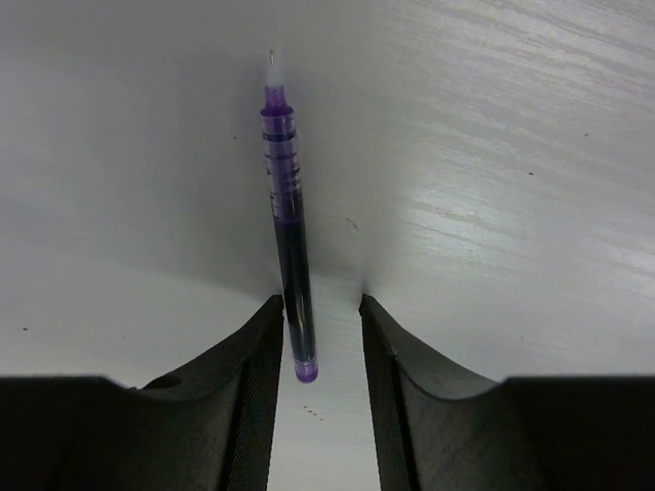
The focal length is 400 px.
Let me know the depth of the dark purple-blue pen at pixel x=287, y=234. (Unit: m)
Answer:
0.128
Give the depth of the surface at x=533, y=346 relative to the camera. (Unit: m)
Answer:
0.161
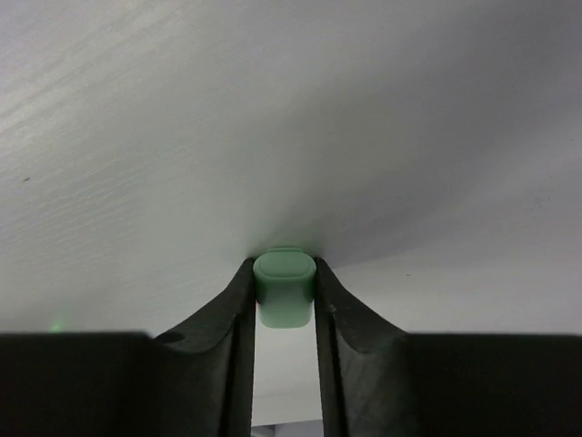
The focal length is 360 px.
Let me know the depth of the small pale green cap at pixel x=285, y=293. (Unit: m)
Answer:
0.133
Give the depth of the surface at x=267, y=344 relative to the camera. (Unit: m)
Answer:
0.216
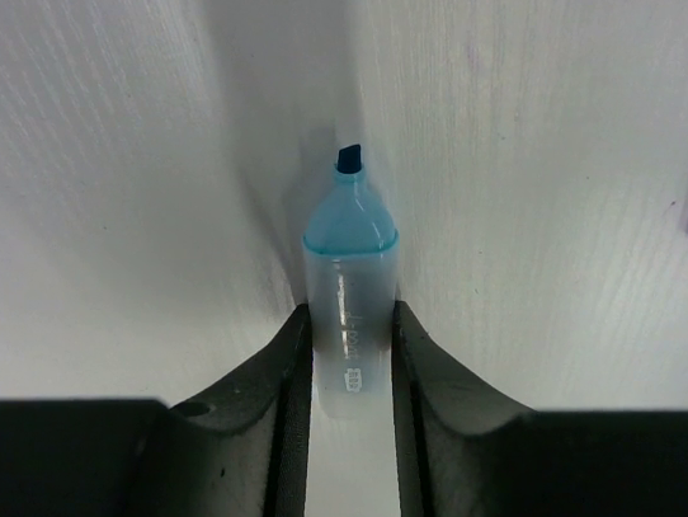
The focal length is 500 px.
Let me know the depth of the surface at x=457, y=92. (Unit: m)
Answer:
0.104
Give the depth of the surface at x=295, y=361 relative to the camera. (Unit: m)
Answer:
0.099
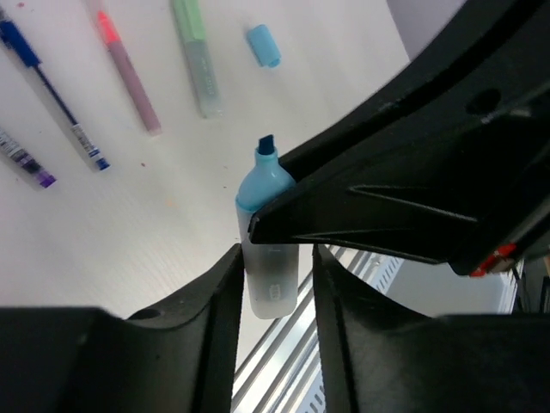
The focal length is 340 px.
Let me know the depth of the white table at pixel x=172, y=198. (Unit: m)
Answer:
0.301
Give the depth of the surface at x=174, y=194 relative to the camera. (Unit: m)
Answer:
0.302
